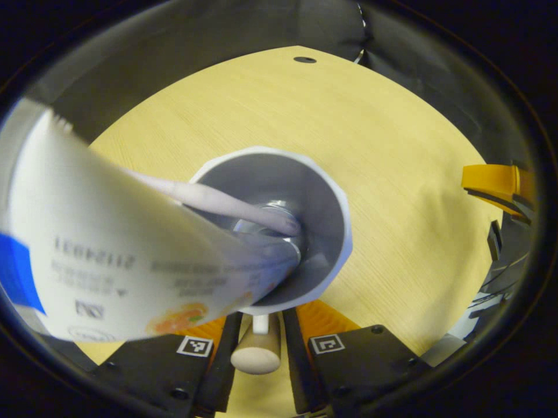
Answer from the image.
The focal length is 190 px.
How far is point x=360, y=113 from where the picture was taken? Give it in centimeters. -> approximately 25.1 centimeters
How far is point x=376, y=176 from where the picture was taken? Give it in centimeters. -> approximately 21.5 centimeters
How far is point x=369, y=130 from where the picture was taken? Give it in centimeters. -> approximately 23.9 centimeters
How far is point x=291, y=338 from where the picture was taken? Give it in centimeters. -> approximately 7.3 centimeters
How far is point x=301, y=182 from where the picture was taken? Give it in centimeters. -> approximately 10.7 centimeters
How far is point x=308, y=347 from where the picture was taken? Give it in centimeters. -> approximately 6.4 centimeters
